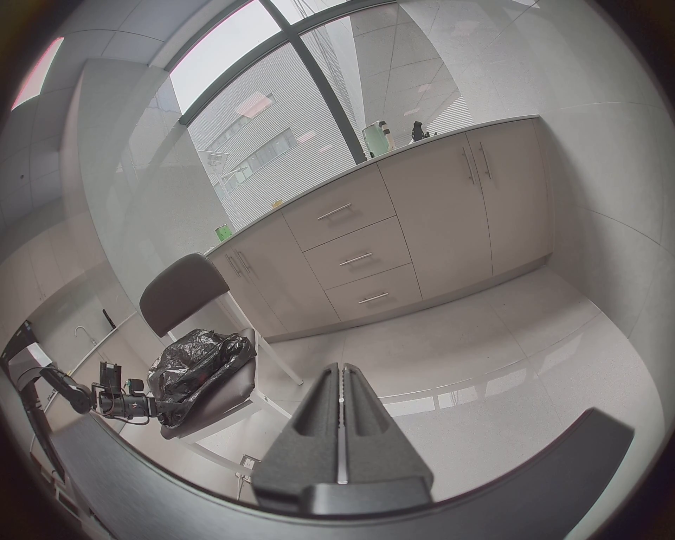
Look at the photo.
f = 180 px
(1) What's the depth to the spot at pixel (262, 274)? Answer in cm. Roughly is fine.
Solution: around 94 cm
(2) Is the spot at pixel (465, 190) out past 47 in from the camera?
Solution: no
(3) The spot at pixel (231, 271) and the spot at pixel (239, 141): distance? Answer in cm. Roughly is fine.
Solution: around 118 cm
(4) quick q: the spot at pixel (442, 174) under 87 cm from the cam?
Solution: yes
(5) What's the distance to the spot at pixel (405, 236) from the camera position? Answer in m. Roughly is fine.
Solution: around 0.73 m
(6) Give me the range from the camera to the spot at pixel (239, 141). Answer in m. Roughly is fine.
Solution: around 1.26 m
